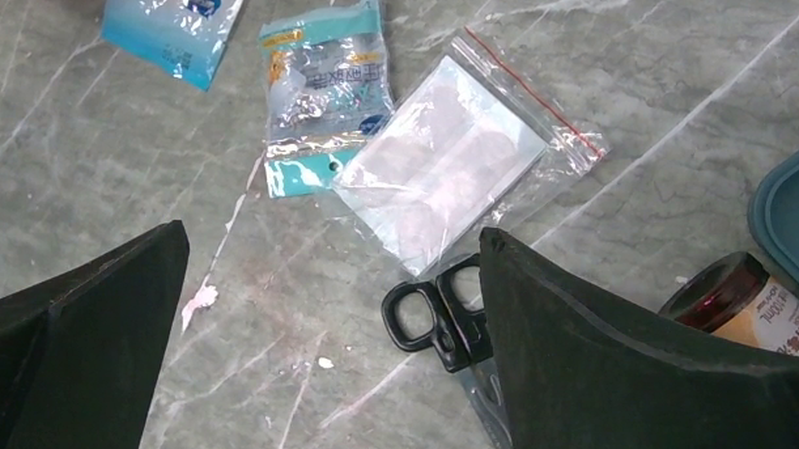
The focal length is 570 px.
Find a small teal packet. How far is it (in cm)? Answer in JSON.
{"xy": [324, 92], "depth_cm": 29.7}
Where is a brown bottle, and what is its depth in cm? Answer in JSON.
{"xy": [747, 301], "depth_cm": 19.7}
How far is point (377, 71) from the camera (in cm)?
29.2
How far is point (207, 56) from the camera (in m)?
0.336
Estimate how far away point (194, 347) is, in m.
0.322
